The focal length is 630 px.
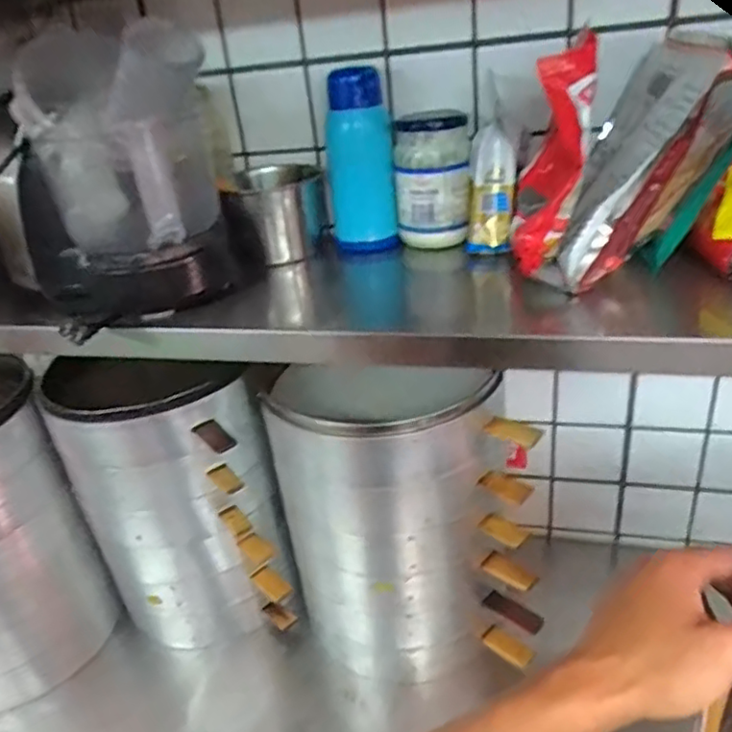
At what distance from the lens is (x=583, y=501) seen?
3.137 feet

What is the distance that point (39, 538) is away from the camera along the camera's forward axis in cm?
82.2

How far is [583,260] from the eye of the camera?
59.5 centimetres

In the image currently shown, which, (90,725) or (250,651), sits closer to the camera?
(90,725)

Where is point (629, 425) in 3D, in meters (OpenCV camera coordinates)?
(0.368, 0.083, 0.882)

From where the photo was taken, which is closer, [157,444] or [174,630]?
[157,444]

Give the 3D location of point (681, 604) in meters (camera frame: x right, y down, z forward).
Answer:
(0.166, 0.125, 0.332)

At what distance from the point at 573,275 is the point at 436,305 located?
19.9 cm

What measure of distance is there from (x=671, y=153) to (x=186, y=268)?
458mm

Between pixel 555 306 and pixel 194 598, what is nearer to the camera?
pixel 555 306

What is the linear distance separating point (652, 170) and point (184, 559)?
70.0 cm

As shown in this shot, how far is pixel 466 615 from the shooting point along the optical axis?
787 millimetres

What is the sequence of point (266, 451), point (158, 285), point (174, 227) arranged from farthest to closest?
point (266, 451) > point (158, 285) > point (174, 227)

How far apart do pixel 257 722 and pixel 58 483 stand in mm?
405

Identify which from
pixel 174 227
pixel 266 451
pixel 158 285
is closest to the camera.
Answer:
pixel 174 227

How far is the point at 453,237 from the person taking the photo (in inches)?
29.03

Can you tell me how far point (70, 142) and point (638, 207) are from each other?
51.9 cm

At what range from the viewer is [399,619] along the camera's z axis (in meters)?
0.769

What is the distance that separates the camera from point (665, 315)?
64.2cm

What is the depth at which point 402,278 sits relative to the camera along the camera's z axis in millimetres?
789

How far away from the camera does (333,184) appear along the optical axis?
2.455 ft

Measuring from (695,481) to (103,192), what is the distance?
0.843 meters

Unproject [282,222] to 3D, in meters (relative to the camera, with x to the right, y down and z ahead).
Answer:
(-0.099, -0.172, 0.754)
